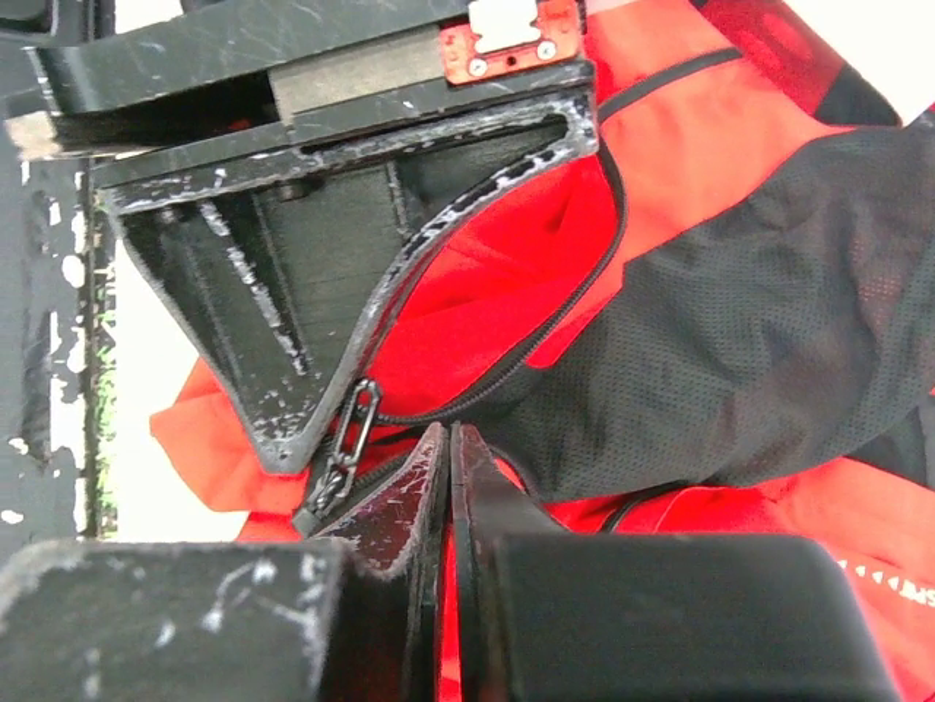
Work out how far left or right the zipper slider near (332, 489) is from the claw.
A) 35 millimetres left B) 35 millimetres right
A
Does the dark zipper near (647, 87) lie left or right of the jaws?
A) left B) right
B
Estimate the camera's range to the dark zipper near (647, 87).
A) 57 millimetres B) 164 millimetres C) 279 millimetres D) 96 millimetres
C
